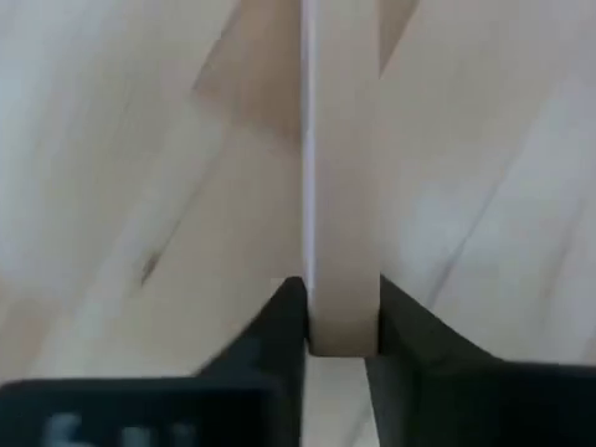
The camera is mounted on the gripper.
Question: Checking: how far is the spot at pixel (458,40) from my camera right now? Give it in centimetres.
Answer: Roughly 11.6 cm from the viewpoint.

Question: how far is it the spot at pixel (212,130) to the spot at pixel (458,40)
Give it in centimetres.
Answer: roughly 7.4 cm

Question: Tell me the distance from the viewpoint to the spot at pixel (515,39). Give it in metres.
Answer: It's roughly 0.116 m from the lens.

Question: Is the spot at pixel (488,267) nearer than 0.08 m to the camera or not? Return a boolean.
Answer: false

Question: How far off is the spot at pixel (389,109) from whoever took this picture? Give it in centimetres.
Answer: Somewhere near 11.6 cm.

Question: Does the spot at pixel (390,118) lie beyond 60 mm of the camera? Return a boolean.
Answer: true

